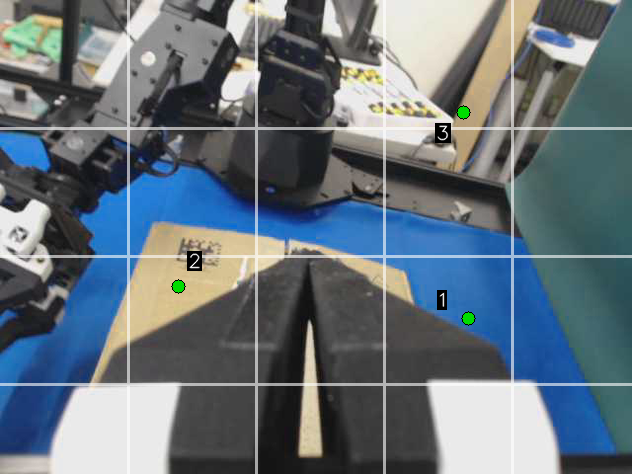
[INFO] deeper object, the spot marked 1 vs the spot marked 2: The spot marked 1.
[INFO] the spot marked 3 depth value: 2926 mm.
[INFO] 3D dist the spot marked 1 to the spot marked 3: 2409 mm.
